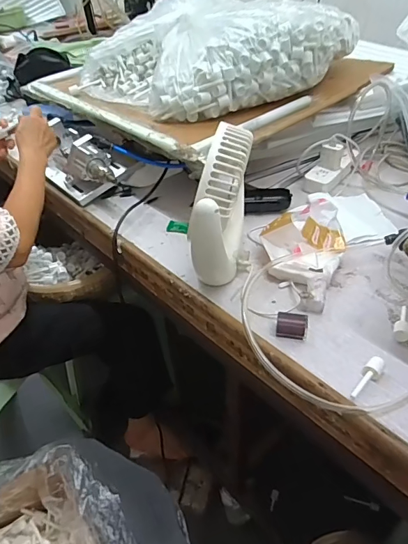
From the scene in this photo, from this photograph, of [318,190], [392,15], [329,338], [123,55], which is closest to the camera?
[329,338]

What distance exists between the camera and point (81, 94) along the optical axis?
3.240 feet

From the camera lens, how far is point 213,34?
802 mm

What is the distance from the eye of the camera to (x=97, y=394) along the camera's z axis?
119.7 cm

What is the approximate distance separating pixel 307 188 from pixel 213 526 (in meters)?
0.816

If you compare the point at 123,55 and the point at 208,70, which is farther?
the point at 123,55

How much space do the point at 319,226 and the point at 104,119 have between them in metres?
0.488

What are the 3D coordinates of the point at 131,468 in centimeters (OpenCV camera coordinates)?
(-12.7, 34.3, 72.5)

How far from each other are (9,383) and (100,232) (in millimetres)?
414

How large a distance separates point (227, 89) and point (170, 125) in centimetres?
12.7

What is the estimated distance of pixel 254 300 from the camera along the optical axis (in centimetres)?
59.9

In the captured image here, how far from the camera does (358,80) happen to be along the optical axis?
953 millimetres

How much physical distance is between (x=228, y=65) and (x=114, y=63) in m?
0.387

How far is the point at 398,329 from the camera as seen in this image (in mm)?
531

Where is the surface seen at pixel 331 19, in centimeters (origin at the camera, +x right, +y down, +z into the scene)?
(25.7, -51.1, 83.8)

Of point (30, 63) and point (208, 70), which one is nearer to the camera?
point (208, 70)

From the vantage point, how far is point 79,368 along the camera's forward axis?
119.1 centimetres

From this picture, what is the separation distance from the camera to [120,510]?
61.7 cm

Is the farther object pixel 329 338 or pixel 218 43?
pixel 218 43

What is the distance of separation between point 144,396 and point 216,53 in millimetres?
779

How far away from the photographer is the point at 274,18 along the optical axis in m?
0.788

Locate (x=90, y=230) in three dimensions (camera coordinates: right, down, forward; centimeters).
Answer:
(-21.2, -7.8, 76.6)

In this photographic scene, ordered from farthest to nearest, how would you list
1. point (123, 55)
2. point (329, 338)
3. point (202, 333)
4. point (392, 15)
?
point (392, 15) > point (123, 55) > point (202, 333) > point (329, 338)
